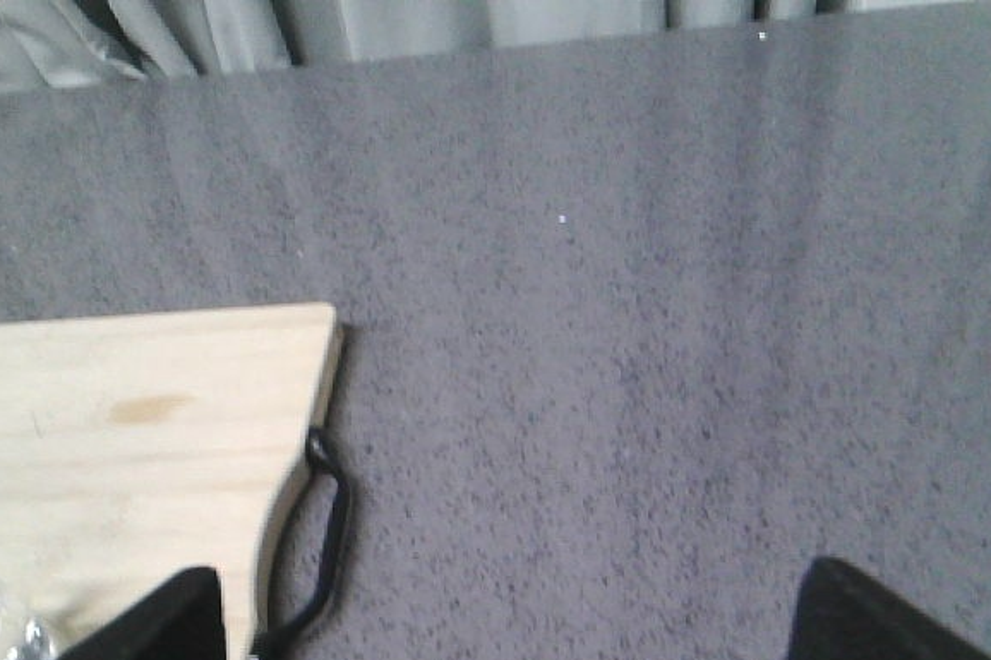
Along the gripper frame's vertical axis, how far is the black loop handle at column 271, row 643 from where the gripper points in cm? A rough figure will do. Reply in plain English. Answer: The black loop handle at column 271, row 643 is 11 cm down.
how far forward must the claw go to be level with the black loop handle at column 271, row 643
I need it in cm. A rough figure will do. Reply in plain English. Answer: About 15 cm, forward only.
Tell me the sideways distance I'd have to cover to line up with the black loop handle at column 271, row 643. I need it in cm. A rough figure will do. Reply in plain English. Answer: Around 8 cm left.
